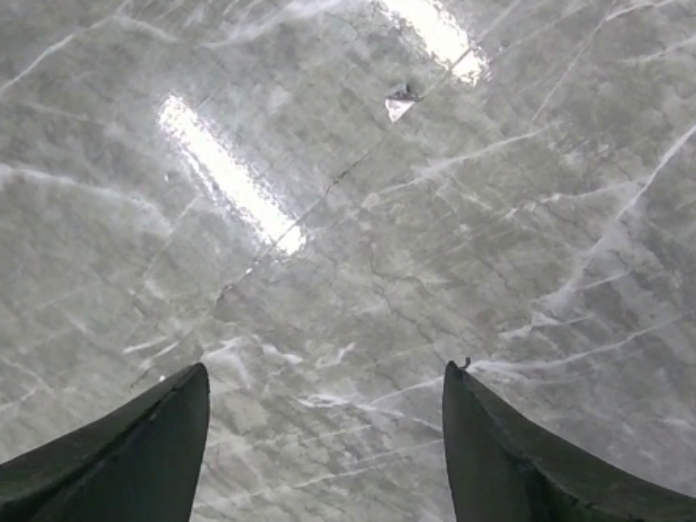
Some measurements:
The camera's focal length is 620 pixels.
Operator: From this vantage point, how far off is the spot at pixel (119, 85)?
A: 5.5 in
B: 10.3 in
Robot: B: 10.3 in
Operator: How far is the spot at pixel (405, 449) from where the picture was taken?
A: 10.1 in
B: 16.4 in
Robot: A: 10.1 in
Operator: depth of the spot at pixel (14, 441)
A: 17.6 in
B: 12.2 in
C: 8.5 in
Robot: B: 12.2 in
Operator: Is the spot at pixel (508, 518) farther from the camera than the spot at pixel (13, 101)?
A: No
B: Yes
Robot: A: No
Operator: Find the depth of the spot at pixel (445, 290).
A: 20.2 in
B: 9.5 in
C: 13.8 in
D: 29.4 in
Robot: B: 9.5 in
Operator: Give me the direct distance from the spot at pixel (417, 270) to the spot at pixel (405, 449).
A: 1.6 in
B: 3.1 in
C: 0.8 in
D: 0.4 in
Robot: B: 3.1 in
